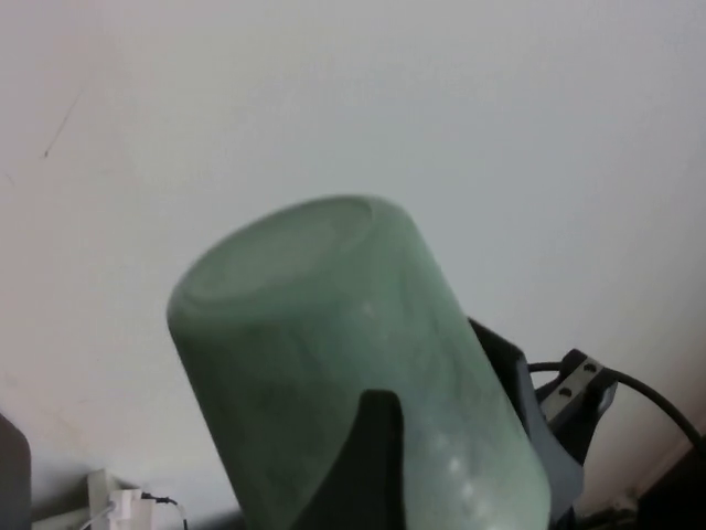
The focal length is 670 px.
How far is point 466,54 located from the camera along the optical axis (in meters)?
0.553

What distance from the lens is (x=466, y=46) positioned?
549mm

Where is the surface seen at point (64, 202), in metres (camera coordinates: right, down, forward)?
(-0.260, -0.061, 0.604)

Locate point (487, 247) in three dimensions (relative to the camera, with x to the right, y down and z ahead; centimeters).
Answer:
(13.6, -2.4, 69.7)

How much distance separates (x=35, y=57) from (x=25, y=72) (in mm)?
15

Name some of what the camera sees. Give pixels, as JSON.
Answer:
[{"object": "cup", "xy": [321, 332]}]

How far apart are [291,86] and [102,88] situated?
153mm

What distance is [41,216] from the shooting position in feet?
1.995

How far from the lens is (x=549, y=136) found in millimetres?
625

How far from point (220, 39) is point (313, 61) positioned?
76mm

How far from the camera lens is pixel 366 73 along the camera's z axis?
0.558m

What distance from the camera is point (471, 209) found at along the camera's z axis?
2.166 feet

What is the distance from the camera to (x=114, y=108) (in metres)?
0.558

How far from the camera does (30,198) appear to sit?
60.0 centimetres

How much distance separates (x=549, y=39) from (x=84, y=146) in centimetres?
40.1
